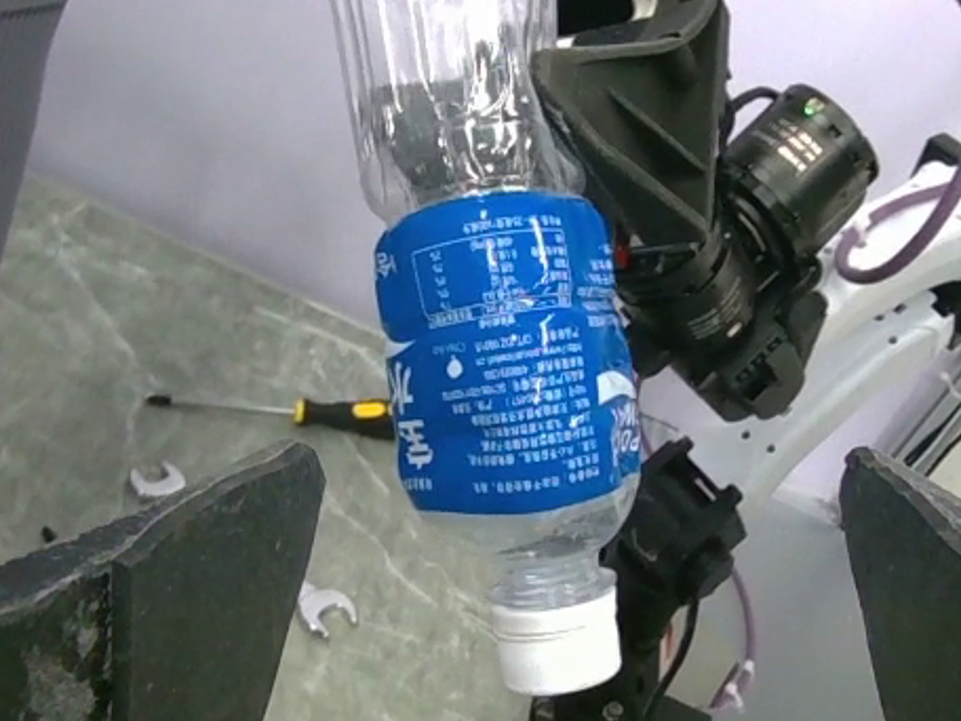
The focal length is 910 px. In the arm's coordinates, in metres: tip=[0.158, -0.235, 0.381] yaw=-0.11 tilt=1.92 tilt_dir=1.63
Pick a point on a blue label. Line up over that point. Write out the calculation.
Blue label: pixel (506, 353)
Going straight down, the gripper lands: below the image
Offset right in the image ~ -0.013 m
Offset up in the image ~ 0.050 m
Image right, in the arm's axes = (cos(yaw), sin(yaw)) = (cos(-0.11), sin(-0.11)) = (0.994, -0.110)
Image up, in the arm's axes = (-sin(yaw), cos(yaw)) = (0.110, 0.994)
Move = offset right * image right + offset up * image up = -0.013 * (0.994, -0.110) + 0.050 * (0.110, 0.994) = (-0.007, 0.051) m
New position = tip + move = (0.158, -0.235) + (-0.007, 0.051) = (0.151, -0.184) m
Length of the move = sqrt((-0.007)**2 + 0.051**2) = 0.051 m
Lined up before the move (within 0.02 m)? 0.051 >= 0.02, so no
